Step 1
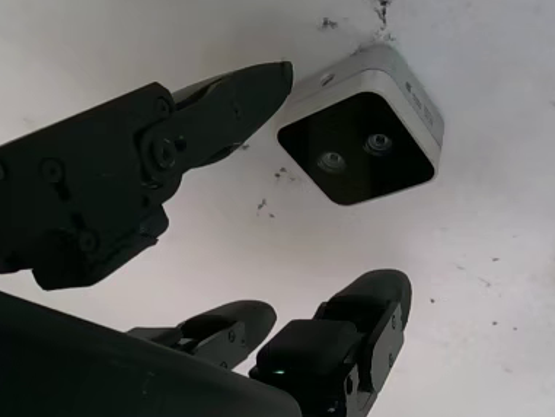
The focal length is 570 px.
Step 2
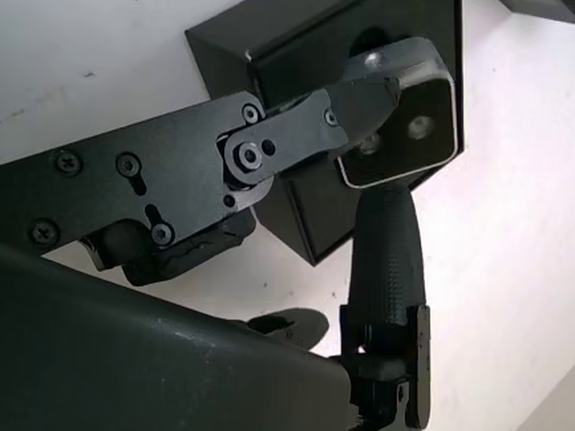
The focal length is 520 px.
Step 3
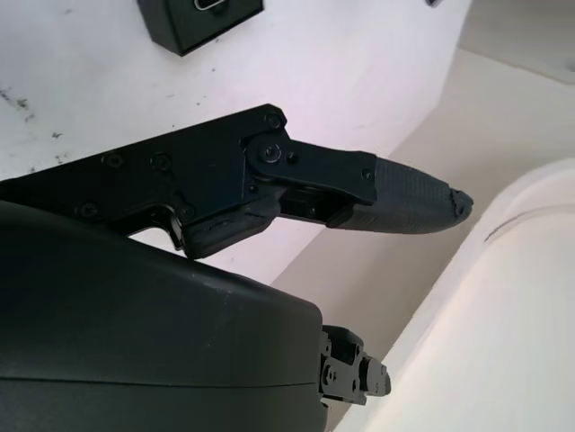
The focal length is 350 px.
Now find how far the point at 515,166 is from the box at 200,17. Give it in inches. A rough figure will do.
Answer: Straight line: 44 inches.
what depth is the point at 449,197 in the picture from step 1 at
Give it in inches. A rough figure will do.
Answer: 8 inches, roughly.
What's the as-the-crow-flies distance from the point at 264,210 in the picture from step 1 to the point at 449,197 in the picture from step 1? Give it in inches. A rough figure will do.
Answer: The distance is about 3 inches.
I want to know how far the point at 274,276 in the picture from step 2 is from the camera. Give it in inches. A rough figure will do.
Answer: Depth: 9 inches.
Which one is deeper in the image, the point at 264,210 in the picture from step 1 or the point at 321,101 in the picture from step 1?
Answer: My answer is the point at 264,210 in the picture from step 1.
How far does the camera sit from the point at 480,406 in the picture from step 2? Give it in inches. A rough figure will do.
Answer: I'd estimate 18 inches.
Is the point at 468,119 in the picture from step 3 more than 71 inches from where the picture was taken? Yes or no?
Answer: no
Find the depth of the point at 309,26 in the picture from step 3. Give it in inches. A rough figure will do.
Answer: That's 15 inches.
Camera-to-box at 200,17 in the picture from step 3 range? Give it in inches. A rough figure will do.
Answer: Depth: 9 inches.
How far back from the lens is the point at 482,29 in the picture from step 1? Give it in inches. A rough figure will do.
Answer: It's about 6 inches away.
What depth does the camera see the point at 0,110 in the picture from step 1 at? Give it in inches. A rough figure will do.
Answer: It's about 10 inches away.
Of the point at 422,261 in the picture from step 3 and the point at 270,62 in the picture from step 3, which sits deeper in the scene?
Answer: The point at 422,261 in the picture from step 3 is farther.
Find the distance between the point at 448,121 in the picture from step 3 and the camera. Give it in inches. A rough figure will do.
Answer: It's 47 inches away.
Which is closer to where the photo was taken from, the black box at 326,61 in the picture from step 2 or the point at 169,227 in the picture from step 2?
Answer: The closer one is the point at 169,227 in the picture from step 2.
